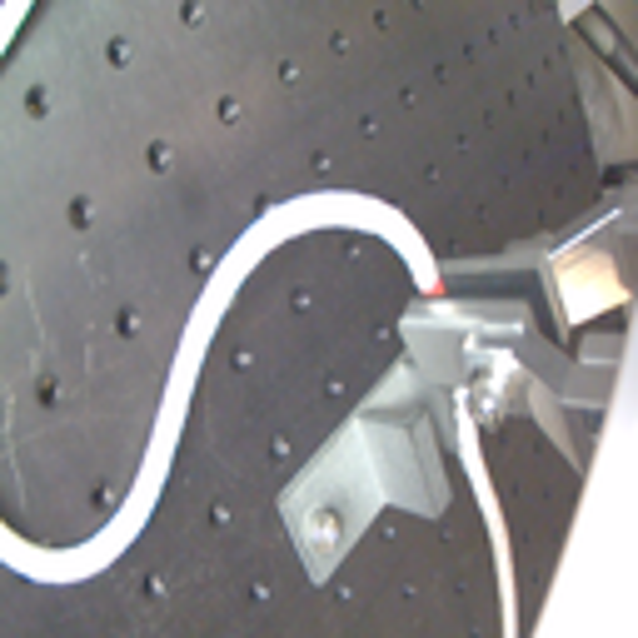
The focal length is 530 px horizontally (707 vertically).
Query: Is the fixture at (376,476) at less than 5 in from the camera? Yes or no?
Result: no
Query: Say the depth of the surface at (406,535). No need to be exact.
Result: ~19 cm
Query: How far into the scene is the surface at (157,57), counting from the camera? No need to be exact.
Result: ~13 cm
